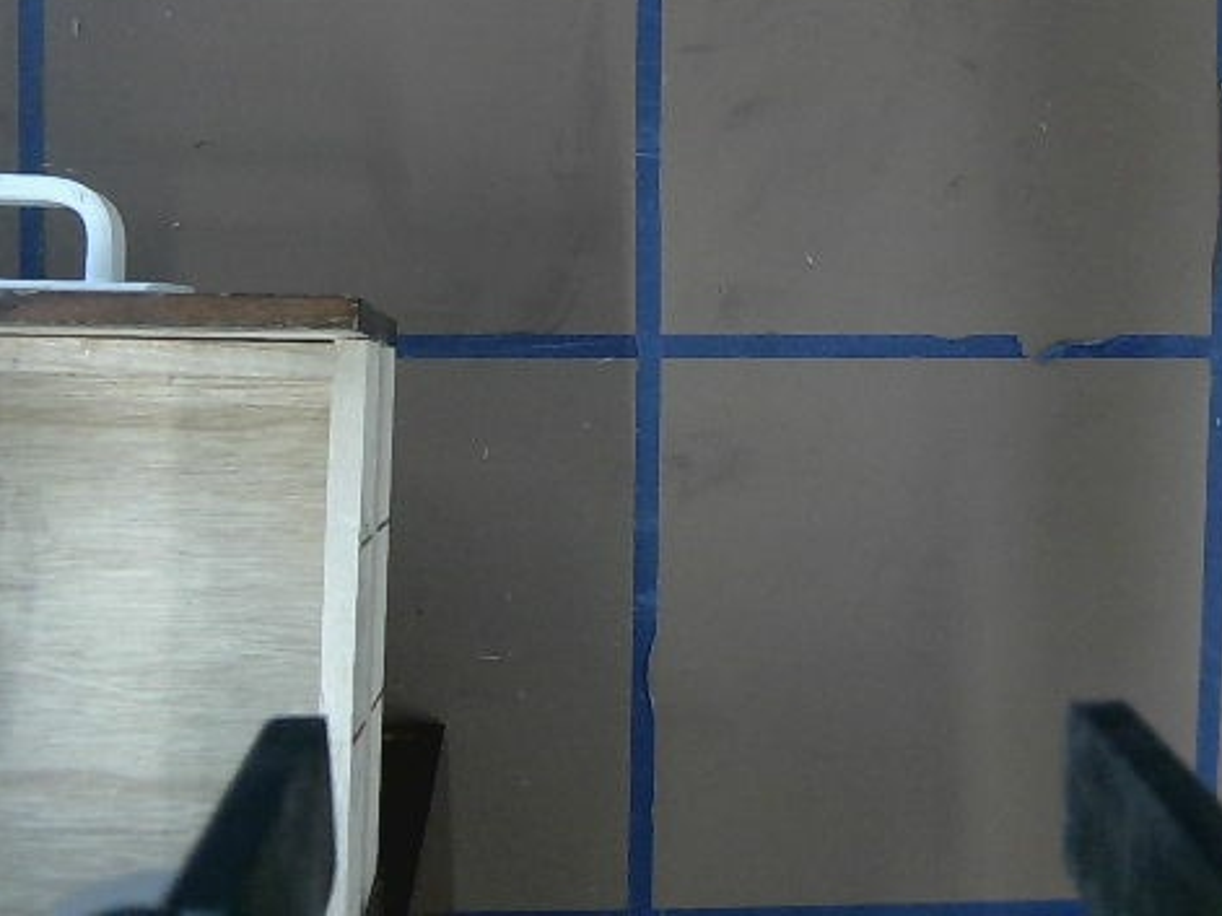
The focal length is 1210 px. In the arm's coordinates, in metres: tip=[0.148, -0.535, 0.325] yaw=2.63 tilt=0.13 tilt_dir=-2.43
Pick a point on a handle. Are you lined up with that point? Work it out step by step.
Handle: pixel (14, 195)
Going straight down, the gripper lands at: (596, 446)
Error right in the picture ≈ -0.171 m
Error up in the picture ≈ 0.093 m
Picture right, in the arm's axes = (cos(yaw), sin(yaw)) = (cos(2.63), sin(2.63)) = (-0.872, 0.490)
Picture up, in the arm's axes = (-sin(yaw), cos(yaw)) = (-0.490, -0.872)
Move = error right · picture right + error up · picture up = -0.171 · (-0.872, 0.490) + 0.093 · (-0.490, -0.872) = (0.104, -0.165) m
Goal = tip + move = (0.148, -0.535) + (0.104, -0.165) = (0.252, -0.700) m
Length of the move = √(0.104² + (-0.165)²) = 0.195 m
Lined up (within 0.02 m)? 0.195 ≥ 0.02, so no
